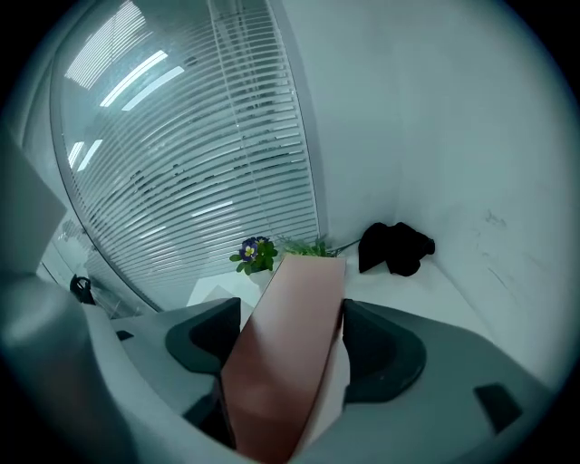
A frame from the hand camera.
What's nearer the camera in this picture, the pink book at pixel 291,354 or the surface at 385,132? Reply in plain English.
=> In the comparison between the pink book at pixel 291,354 and the surface at 385,132, the closer to the camera is the pink book at pixel 291,354.
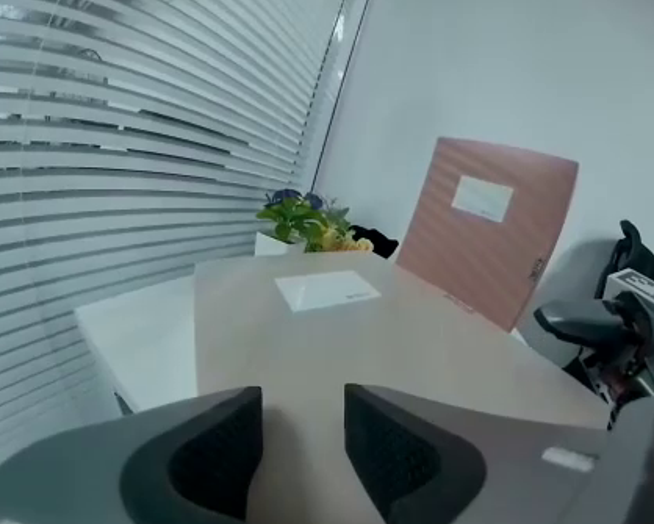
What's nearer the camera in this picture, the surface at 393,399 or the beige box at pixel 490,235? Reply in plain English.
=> In the comparison between the surface at 393,399 and the beige box at pixel 490,235, the closer to the camera is the surface at 393,399.
